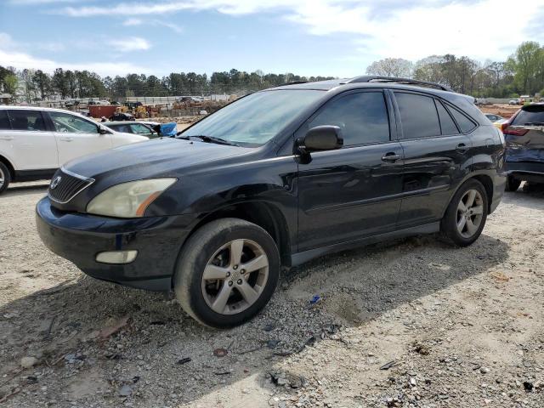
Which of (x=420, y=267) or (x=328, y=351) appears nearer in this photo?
(x=328, y=351)

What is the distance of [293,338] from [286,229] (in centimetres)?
78

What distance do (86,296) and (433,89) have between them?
3823mm

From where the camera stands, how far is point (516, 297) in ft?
12.0

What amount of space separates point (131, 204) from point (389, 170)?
2.19 m

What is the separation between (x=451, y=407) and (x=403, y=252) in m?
2.40

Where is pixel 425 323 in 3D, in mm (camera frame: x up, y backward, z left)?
(-860, -3205, -1105)

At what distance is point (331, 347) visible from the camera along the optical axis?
2.89 meters

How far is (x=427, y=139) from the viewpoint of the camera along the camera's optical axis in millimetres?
4211

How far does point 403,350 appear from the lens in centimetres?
287

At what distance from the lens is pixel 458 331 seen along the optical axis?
3.10 m

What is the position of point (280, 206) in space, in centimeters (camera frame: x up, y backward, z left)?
(-2, -320, -6)

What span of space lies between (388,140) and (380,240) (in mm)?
885

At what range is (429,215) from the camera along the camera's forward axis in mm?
4348

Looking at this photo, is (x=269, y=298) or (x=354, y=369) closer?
(x=354, y=369)

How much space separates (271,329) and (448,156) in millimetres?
2509

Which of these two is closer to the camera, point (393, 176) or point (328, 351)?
point (328, 351)

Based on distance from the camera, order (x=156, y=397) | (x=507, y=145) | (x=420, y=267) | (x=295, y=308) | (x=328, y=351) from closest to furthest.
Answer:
(x=156, y=397)
(x=328, y=351)
(x=295, y=308)
(x=420, y=267)
(x=507, y=145)

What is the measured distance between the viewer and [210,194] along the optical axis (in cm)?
286

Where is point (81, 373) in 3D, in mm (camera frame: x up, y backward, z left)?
(-990, -2600, 1114)

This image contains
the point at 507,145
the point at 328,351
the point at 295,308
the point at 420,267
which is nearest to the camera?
the point at 328,351

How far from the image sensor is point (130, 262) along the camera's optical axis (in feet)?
8.87

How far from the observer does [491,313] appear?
3.37 metres
